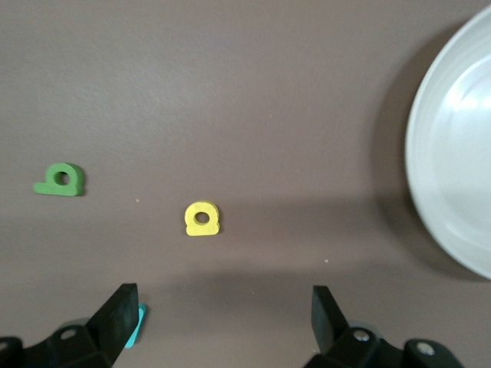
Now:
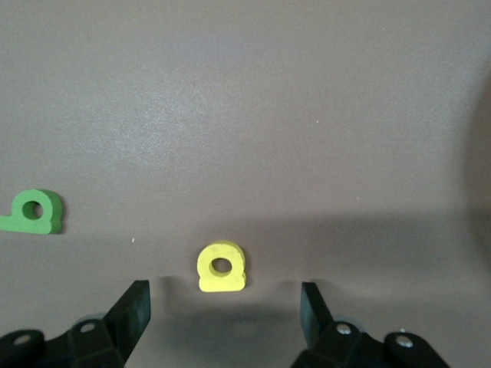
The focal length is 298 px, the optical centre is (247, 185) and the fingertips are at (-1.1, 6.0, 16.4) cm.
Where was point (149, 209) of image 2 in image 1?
[149, 178]
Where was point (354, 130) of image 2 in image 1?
[297, 122]
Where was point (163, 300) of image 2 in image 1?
[160, 242]
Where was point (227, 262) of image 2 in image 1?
[206, 215]
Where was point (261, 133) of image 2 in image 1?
[231, 122]
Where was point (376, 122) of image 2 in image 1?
[312, 116]
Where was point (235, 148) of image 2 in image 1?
[212, 133]
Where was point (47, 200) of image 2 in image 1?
[72, 171]
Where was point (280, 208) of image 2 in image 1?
[244, 177]
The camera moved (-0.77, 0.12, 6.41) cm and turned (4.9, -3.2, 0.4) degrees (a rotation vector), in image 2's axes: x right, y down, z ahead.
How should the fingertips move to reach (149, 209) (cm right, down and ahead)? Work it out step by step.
Same point in image 1: (149, 178)
Lens distortion: small
Corrected for the turn = (149, 178) rotated by (-4.9, 3.2, -0.4) degrees = (167, 204)
Disparity in x = 167 - 149 = 18 px
Pixels from centre = 167 - 247 = -80 px
Depth = (focal length · move right - pixels from centre · move ahead) / disparity = (298 · (-0.77) - (-80) · 6.41) / 18 = (-229.46 - (-512.8)) / 18 = 283.34 / 18 = 15.7 cm
Right of the camera = (x - centre x) · depth / focal length = (149 - 247) · 15.7 / 298 = -5.2 cm
Down from the camera = (y - centre y) · depth / focal length = (209 - 185) · 15.7 / 298 = 1.3 cm
Offset = (right, down, depth) - fingertips = (-5.2, 1.3, 15.7) - (-1.1, 6.0, 16.4) = (-4.1, -4.7, -0.7) cm
Between the fingers? no
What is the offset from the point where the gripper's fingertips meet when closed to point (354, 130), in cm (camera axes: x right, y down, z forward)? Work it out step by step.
Same point in image 1: (297, 122)
Lens distortion: small
Corrected for the turn = (297, 122) rotated by (-4.9, 3.2, -0.4) degrees = (313, 147)
Disparity in x = 313 - 354 = -41 px
Pixels from centre = 313 - 247 = 66 px
Depth = (focal length · move right - pixels from centre · move ahead) / disparity = (298 · (-0.77) - 66 · 6.41) / (-41) = (-229.46 - 423.06) / (-41) = -652.52 / (-41) = 15.9 cm
Right of the camera = (x - centre x) · depth / focal length = (354 - 247) · 15.9 / 298 = 5.7 cm
Down from the camera = (y - centre y) · depth / focal length = (130 - 185) · 15.9 / 298 = -2.9 cm
Offset = (right, down, depth) - fingertips = (5.7, -2.9, 15.9) - (-1.1, 6.0, 16.4) = (6.8, -8.9, -0.5) cm
Between the fingers? no
